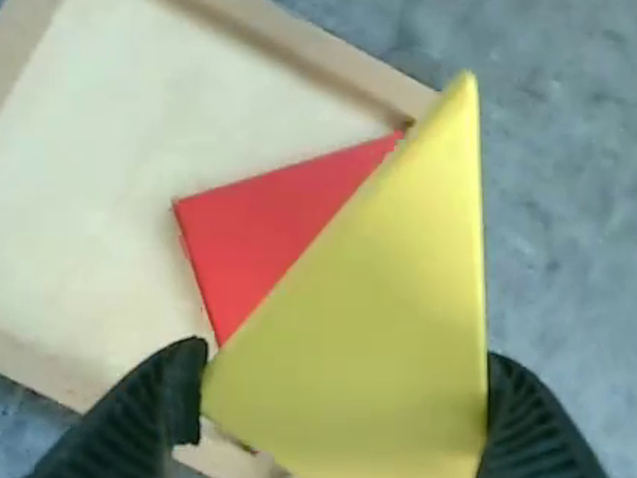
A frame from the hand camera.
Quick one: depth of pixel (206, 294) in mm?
178
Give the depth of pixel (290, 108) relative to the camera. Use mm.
192
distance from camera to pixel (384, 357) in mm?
108
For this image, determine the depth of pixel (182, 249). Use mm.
186
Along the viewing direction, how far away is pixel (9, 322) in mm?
176
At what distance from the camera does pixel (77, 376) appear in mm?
177
